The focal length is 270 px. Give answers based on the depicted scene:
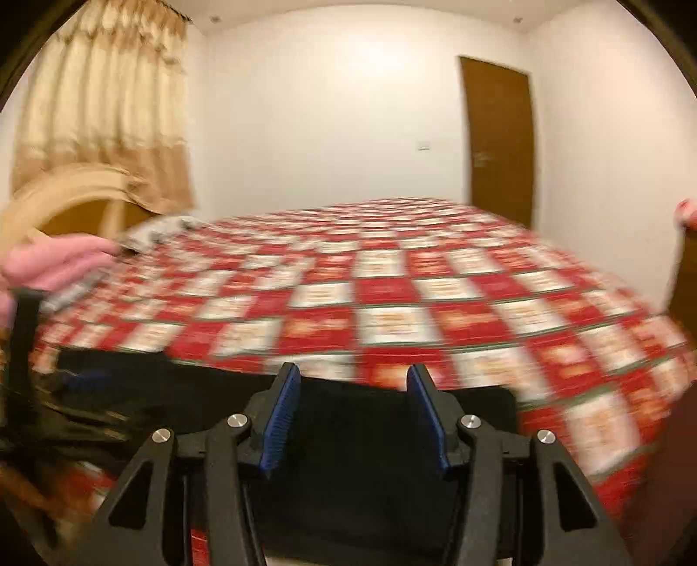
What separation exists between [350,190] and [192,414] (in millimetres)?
2302

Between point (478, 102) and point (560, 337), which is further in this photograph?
point (478, 102)

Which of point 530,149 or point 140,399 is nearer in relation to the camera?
point 140,399

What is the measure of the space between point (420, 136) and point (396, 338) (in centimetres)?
237.9

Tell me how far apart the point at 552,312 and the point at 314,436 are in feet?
1.125

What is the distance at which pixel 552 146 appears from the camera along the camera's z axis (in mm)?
1739

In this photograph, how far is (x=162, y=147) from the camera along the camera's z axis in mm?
1265

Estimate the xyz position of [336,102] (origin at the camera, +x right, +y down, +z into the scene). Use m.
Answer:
(-0.132, -1.727, 1.878)

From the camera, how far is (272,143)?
6.576 feet

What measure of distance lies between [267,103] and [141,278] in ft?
6.888

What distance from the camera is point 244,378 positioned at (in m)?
0.234

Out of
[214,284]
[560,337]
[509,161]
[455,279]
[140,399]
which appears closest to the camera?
[140,399]

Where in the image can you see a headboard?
(65,191)

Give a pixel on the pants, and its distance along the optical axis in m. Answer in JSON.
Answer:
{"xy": [348, 456], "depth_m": 0.157}

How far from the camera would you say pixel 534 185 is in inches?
84.36

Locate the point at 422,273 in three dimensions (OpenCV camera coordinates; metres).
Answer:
(0.124, -0.046, 0.457)

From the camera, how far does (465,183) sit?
2.222 metres

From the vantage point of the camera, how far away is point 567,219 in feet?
5.838

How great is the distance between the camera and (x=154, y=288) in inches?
20.24
